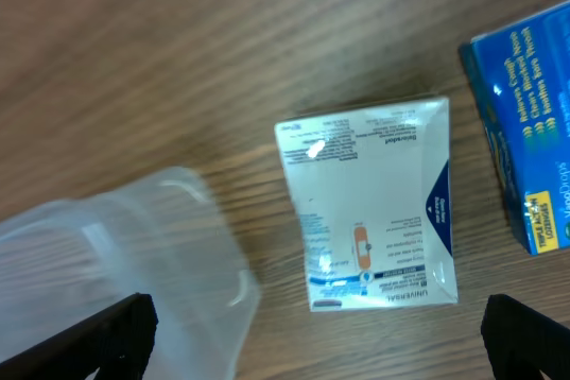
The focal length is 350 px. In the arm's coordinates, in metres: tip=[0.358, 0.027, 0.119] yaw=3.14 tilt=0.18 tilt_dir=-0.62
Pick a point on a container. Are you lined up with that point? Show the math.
Container: at (137, 240)
Where the gripper would land: (338, 206)
Offset right in the picture ~ -0.146 m
Offset up in the picture ~ -0.051 m
Picture right, in the arm's axes = (cos(yaw), sin(yaw)) = (cos(3.14), sin(3.14)) = (-1.000, 0.002)
Picture up, in the arm's axes = (-sin(yaw), cos(yaw)) = (-0.002, -1.000)
Move = offset right * picture right + offset up * picture up = -0.146 * (-1.000, 0.002) + (-0.051) * (-0.002, -1.000) = (0.146, 0.051) m
Goal = tip + move = (0.358, 0.027) + (0.146, 0.051) = (0.504, 0.078) m
Length of the move = sqrt(0.146**2 + 0.051**2) = 0.155 m
Lined up (within 0.02 m)? 0.155 >= 0.02, so no
